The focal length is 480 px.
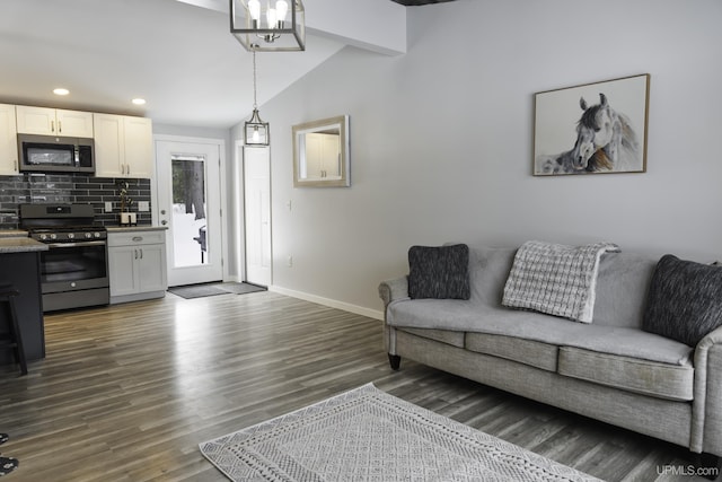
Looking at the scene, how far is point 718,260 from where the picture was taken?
2.78m

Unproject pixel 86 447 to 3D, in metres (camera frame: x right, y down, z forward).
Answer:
(-1.37, 1.03, 2.41)

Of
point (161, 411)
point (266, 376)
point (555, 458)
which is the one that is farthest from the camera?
point (266, 376)

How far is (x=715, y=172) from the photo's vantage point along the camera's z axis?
2.78m

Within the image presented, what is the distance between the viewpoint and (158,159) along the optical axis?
6395 mm

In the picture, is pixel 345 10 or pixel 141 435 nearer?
pixel 141 435

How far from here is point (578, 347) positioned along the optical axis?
2459mm

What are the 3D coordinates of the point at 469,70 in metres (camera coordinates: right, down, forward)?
(0.89, -1.39, 3.95)

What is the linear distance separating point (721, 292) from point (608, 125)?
1.33 meters

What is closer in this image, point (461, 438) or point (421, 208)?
point (461, 438)

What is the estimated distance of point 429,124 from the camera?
14.1ft

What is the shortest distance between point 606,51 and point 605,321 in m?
1.75

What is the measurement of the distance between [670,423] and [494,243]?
1894 millimetres

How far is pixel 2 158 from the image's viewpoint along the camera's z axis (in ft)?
16.6

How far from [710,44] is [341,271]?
367cm

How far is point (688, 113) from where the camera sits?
285cm

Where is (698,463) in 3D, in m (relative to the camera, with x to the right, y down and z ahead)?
(1.50, 0.99, 2.15)

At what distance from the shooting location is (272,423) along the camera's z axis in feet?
8.65

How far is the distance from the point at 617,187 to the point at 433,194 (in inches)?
60.5

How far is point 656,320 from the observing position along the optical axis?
8.25 ft

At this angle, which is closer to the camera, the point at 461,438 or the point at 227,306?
the point at 461,438

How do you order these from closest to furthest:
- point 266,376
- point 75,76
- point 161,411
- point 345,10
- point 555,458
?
point 555,458 < point 161,411 < point 266,376 < point 345,10 < point 75,76

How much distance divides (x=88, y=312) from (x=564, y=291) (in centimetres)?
490
